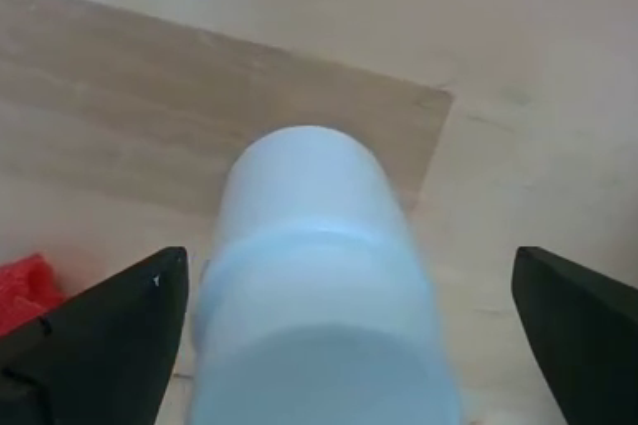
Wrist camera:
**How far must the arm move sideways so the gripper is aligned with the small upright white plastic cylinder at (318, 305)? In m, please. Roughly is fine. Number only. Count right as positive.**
-0.01

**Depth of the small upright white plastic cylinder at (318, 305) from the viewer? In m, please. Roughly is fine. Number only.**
0.07

